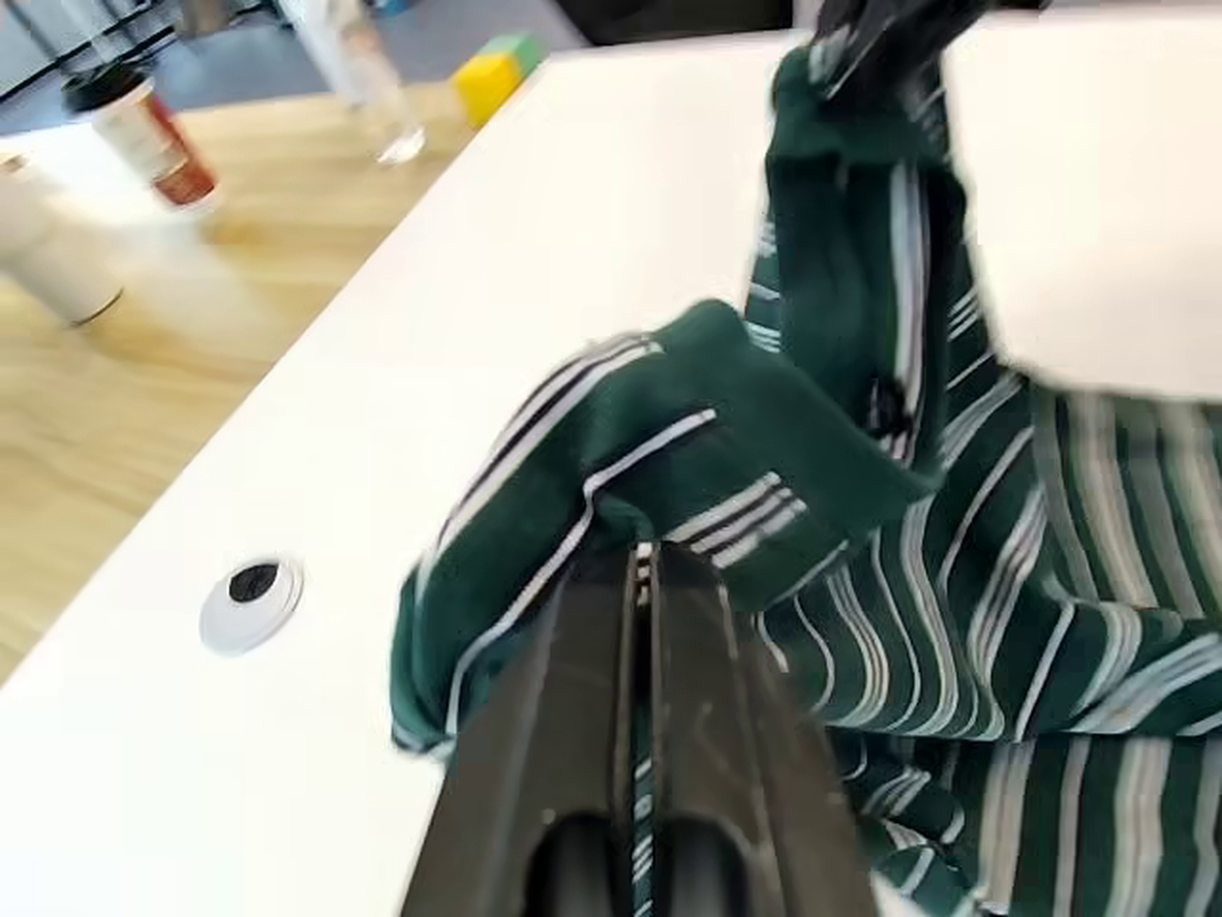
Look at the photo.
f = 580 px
> Along its longest axis, how long is the yellow block?
99 mm
> Order the T-shirt and the yellow block by distance to the camera: which is closest?
the T-shirt
